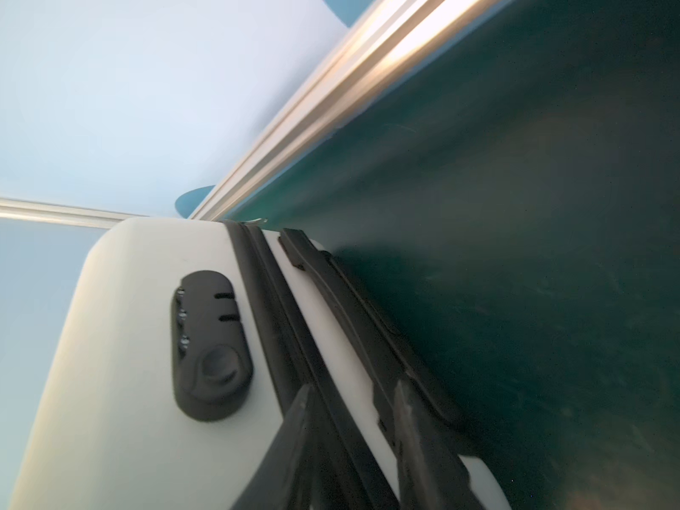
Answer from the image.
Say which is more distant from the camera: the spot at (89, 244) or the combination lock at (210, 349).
The spot at (89, 244)

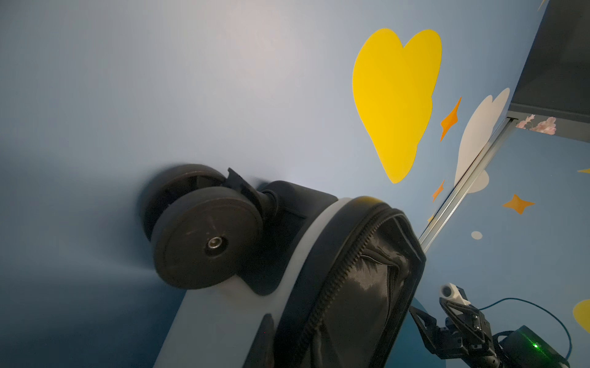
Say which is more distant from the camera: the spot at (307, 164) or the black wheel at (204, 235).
The spot at (307, 164)

